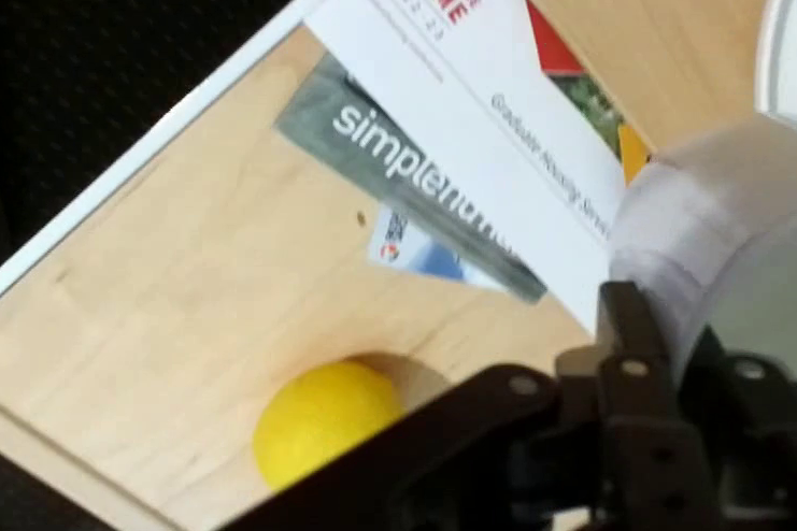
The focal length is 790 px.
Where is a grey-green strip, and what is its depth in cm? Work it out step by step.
Location: (410, 175)
Edge pixels: (299, 88), (494, 282)
Span in the image = sqrt((494 - 299)^2 + (282 - 88)^2) = 275 px
Physical span ≈ 13.0 cm
Depth = focal length * physical span / span in the image = 790 * 13.0 / 275 = 37.3 cm
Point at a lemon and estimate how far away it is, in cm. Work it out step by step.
Location: (322, 422)
Edge pixels: (255, 455), (384, 376)
Span in the image = sqrt((384 - 255)^2 + (455 - 376)^2) = 151 px
Physical span ≈ 6.8 cm
Depth = focal length * physical span / span in the image = 790 * 6.8 / 151 = 35.6 cm
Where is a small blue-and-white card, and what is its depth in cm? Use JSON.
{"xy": [429, 256], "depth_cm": 38.3}
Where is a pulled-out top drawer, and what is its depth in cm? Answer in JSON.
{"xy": [113, 304], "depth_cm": 36.6}
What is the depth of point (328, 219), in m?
0.368
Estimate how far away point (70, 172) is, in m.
1.037
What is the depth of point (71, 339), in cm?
36.8
